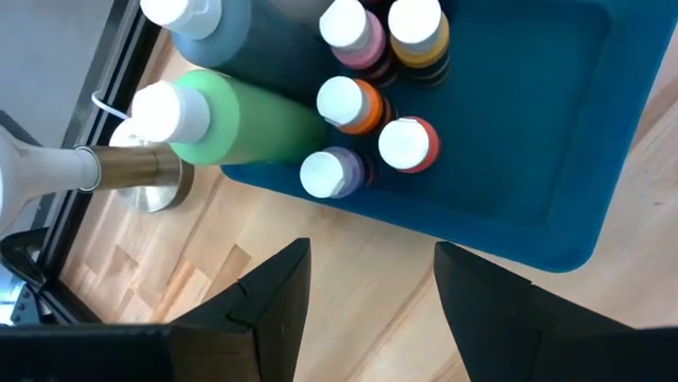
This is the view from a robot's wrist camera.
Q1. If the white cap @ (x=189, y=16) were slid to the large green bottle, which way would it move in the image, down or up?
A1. down

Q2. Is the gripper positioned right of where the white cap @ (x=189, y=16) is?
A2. yes

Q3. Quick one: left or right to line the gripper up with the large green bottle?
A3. left

